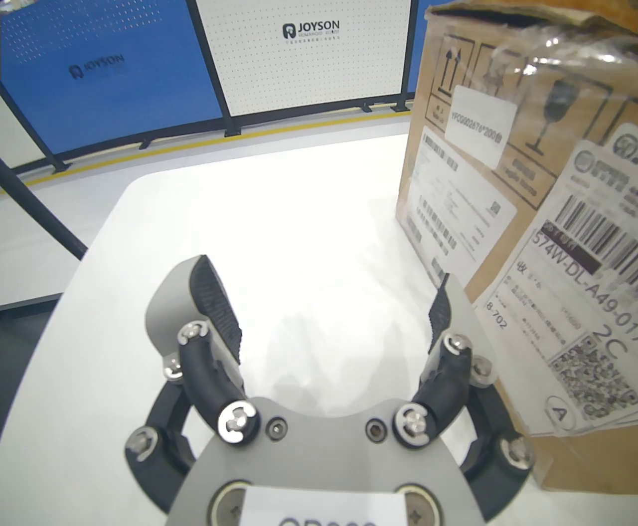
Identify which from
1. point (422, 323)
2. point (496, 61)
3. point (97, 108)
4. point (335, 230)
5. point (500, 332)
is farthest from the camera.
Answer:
point (97, 108)

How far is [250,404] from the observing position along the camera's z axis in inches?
2.42

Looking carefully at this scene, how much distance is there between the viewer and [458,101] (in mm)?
129

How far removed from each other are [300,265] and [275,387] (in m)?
0.10

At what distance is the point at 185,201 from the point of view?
0.30 metres

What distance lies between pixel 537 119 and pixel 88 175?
252.3 cm

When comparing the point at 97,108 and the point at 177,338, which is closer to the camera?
the point at 177,338

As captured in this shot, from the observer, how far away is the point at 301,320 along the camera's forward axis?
0.19m

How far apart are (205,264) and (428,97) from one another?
17.3 centimetres

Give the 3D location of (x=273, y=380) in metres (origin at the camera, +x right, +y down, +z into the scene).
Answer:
(-0.035, 0.080, 0.159)

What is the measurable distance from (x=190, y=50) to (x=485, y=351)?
7.519ft

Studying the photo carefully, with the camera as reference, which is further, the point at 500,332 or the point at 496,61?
the point at 500,332

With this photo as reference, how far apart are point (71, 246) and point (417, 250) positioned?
543mm

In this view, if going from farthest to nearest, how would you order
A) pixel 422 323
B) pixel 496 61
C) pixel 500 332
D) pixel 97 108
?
pixel 97 108
pixel 422 323
pixel 500 332
pixel 496 61

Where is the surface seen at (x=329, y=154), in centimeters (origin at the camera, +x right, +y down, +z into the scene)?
(0.5, -16.5, 35.8)

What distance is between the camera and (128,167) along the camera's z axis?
1.70 m

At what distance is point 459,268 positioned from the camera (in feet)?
0.52

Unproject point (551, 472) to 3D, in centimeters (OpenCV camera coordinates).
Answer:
(10.9, 10.2, 10.0)

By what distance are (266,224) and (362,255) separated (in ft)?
0.37

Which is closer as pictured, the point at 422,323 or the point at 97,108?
the point at 422,323

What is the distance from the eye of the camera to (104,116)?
5.498ft

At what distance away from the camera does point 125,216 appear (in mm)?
292

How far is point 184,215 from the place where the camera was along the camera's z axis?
0.28 metres
